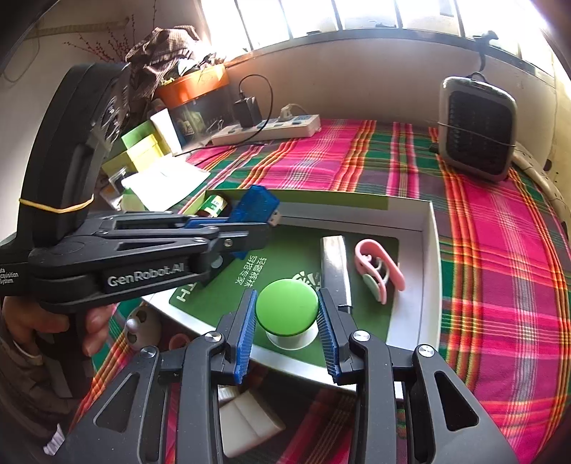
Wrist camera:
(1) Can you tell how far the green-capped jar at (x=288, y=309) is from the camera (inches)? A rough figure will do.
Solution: Approx. 4 in
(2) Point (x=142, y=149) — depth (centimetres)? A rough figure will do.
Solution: Approx. 48 cm
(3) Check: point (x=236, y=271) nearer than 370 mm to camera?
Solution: Yes
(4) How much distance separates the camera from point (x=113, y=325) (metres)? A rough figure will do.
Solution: Approx. 0.18 m
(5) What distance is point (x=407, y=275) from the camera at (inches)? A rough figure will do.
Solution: Approx. 6 in
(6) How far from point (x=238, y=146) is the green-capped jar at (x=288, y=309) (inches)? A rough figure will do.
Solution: Approx. 16 in
